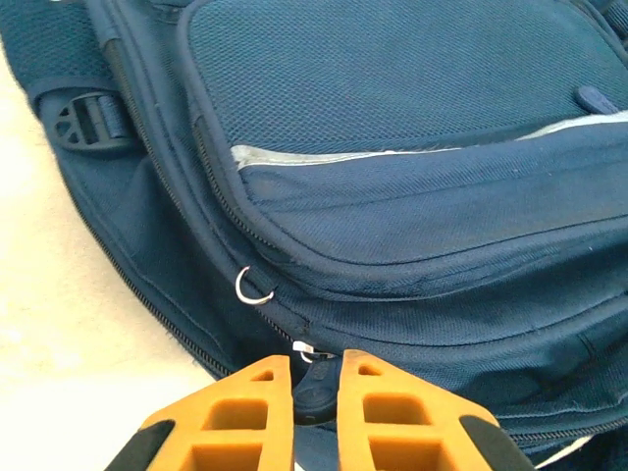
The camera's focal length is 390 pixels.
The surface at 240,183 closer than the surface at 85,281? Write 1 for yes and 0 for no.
1
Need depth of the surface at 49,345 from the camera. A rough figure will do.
around 18 cm
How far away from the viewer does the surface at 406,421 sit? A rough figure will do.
around 7 cm
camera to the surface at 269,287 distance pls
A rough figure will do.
around 11 cm
